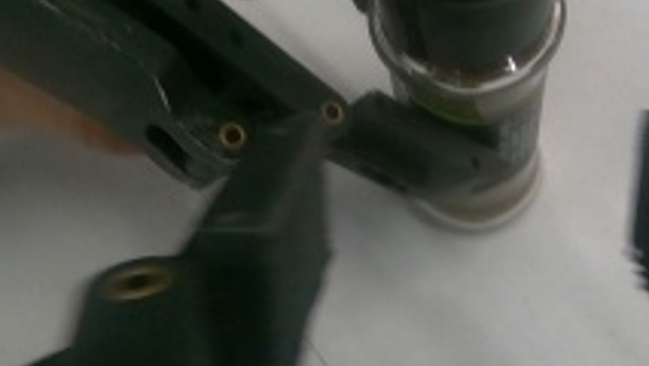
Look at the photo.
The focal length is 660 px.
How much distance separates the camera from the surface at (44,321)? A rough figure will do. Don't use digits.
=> twenty-one centimetres
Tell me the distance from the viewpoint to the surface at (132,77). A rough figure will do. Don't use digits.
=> twelve centimetres
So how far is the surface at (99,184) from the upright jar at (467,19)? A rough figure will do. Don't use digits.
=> fifteen centimetres
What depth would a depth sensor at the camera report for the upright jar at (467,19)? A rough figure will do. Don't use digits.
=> eleven centimetres
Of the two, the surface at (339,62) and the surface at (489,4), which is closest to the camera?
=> the surface at (489,4)
